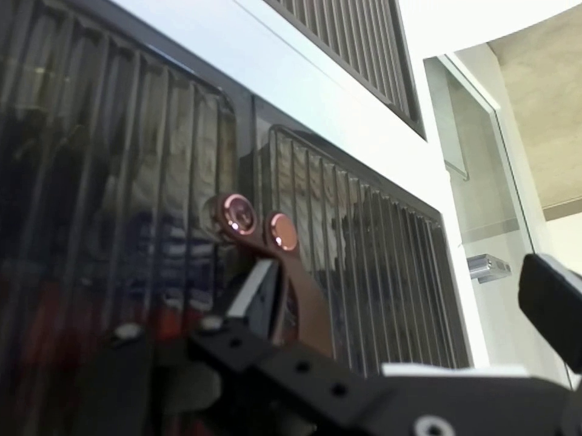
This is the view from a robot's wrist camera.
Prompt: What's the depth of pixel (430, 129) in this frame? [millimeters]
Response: About 369 millimeters from the camera.

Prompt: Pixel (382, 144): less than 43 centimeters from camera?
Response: yes

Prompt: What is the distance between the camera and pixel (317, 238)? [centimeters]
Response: Its depth is about 21.6 centimeters.

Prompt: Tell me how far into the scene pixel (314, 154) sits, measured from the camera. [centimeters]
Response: 23.2 centimeters from the camera.

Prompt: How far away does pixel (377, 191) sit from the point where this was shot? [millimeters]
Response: 272 millimeters or so.

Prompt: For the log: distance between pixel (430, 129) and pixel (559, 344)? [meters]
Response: My estimate is 0.265 meters.

